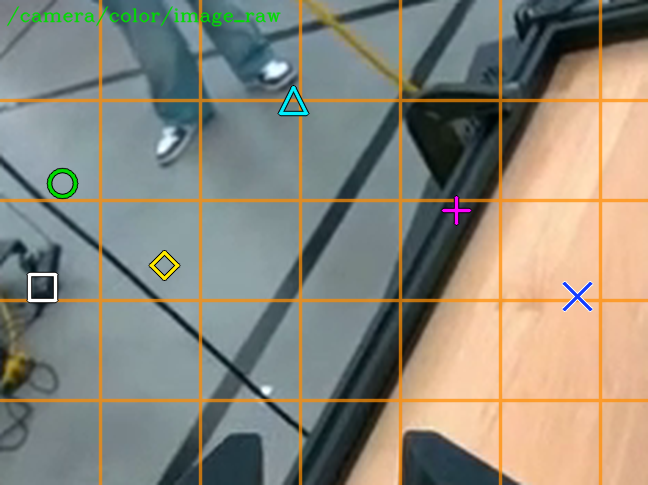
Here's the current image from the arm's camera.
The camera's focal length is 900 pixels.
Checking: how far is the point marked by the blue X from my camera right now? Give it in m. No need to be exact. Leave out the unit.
0.4
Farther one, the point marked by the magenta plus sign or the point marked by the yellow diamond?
point marked by the yellow diamond
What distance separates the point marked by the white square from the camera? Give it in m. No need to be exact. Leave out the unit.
2.8
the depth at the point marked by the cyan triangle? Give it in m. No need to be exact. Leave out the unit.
2.9
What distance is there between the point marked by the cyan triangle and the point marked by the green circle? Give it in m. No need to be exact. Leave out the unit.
1.1
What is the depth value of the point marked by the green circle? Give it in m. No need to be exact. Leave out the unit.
3.4
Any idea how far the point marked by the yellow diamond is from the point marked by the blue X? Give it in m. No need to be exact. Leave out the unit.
2.2
